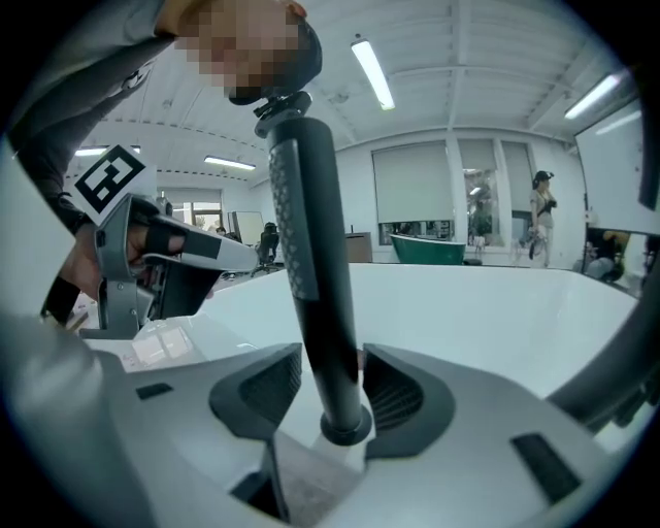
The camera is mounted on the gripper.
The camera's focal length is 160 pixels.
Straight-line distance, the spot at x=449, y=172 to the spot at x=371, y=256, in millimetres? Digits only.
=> 2269
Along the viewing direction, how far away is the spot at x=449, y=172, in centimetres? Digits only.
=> 227.2
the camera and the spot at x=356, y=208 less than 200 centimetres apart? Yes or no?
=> No.
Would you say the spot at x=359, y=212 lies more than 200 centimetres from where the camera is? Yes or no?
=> Yes.
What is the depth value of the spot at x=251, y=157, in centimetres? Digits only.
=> 301.2
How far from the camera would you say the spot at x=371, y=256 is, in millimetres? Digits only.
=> 3093
